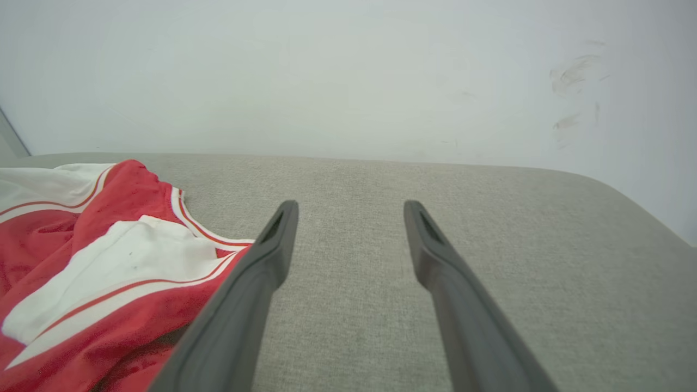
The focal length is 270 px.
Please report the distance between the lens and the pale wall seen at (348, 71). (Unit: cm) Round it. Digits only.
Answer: 52
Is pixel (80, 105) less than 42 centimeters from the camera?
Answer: no
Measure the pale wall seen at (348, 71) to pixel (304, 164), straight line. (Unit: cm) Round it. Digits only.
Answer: 23
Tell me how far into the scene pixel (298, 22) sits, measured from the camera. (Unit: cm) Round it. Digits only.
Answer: 49
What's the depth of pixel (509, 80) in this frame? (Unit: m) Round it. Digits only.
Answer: 0.50
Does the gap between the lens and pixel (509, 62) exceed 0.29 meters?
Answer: yes
